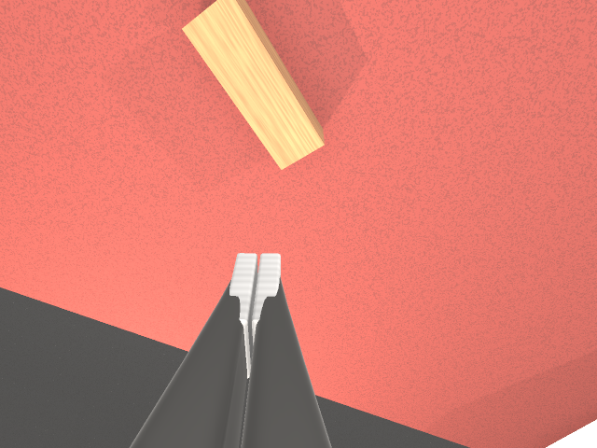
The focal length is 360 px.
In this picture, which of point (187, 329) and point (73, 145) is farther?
point (187, 329)

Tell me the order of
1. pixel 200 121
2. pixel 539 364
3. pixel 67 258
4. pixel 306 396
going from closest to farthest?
pixel 306 396, pixel 200 121, pixel 67 258, pixel 539 364

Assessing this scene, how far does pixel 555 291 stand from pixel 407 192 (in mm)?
227

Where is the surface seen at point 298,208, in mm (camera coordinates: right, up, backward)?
(0, 16, -363)

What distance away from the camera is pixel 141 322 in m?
0.459

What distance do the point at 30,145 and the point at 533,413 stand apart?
73.2 cm

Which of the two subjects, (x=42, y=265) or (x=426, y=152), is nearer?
(x=426, y=152)

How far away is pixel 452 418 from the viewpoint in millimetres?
557

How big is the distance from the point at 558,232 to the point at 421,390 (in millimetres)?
290

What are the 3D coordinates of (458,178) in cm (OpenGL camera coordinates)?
(15.2, 4.3, -34.1)

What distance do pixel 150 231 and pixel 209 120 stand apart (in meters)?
0.142

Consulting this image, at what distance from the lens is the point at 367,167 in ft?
1.108

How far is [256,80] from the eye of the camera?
0.261 meters

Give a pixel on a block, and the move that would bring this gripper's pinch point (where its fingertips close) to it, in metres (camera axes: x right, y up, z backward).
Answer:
(256,79), offset (-0.020, 0.119, -0.164)

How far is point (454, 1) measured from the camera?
0.871 ft

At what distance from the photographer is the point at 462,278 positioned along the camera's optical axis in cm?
40.7

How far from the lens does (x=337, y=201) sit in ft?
1.173

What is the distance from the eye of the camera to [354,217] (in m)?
0.367
